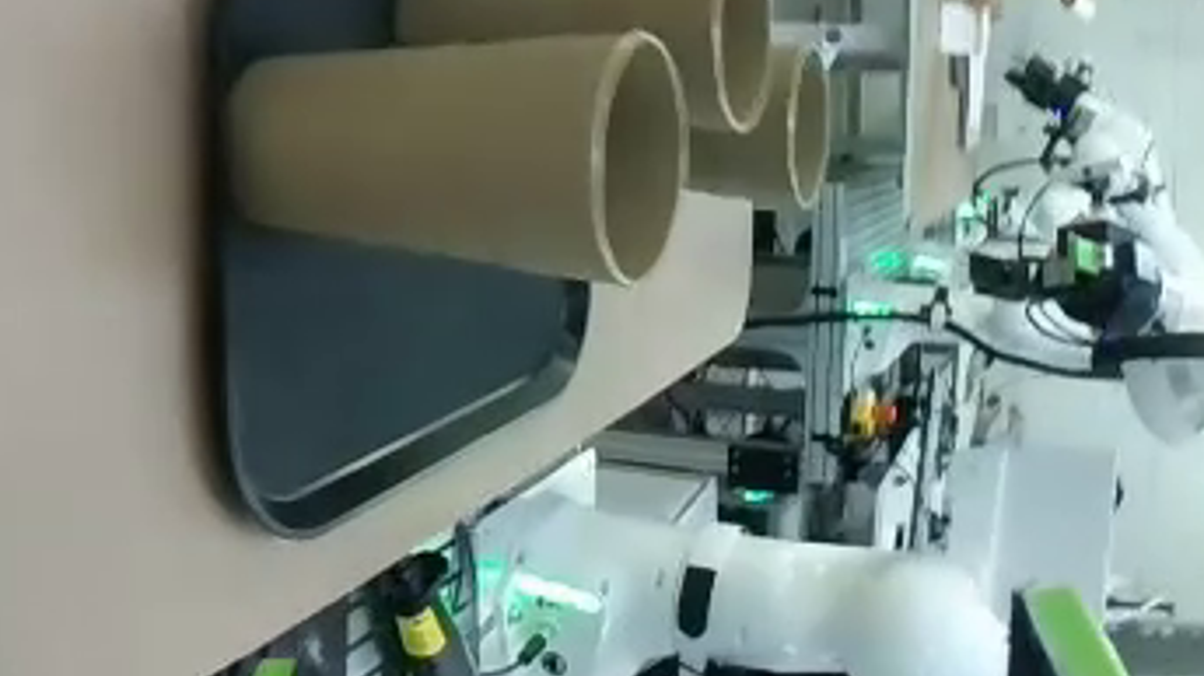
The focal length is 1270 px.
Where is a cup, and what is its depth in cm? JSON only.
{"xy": [530, 155], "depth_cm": 40.0}
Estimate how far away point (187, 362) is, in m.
0.445
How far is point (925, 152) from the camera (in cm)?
240.7
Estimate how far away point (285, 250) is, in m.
0.496
